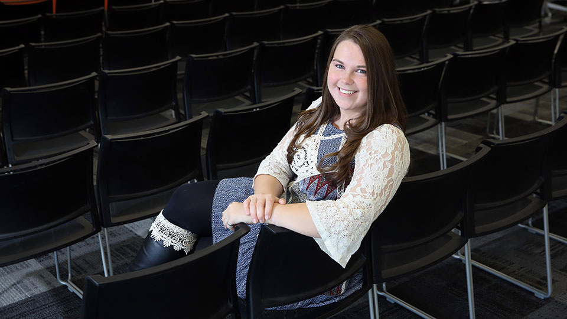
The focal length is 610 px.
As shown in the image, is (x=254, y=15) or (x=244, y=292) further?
(x=254, y=15)

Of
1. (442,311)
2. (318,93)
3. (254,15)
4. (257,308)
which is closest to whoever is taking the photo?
(257,308)

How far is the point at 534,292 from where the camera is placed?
10.0ft

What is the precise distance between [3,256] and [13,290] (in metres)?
0.59

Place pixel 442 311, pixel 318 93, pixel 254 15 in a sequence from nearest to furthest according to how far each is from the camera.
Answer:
pixel 442 311
pixel 318 93
pixel 254 15

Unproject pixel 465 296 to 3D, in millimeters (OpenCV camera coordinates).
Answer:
(919, 693, 3053)

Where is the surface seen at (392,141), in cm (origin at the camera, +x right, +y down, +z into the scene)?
(39, -6, 214)

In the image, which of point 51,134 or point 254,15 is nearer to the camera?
point 51,134

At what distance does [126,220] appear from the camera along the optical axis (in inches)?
115

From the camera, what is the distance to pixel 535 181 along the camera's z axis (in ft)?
9.14

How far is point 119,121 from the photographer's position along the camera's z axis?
4.00 metres

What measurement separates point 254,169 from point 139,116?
3.45 ft

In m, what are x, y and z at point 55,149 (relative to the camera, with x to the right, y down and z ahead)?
(-1.40, -0.06, 3.72)

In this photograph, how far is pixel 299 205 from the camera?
2086 millimetres

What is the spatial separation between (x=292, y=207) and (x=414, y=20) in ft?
11.2

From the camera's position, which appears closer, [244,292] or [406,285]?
[244,292]

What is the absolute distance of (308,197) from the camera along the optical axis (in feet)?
7.81

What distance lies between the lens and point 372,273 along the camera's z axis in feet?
7.59

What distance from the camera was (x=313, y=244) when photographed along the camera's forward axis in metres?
2.04

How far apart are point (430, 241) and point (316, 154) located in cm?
58

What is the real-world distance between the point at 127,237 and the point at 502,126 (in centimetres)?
282

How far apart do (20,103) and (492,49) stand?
2.94 meters

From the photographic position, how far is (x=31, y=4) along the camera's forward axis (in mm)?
6617
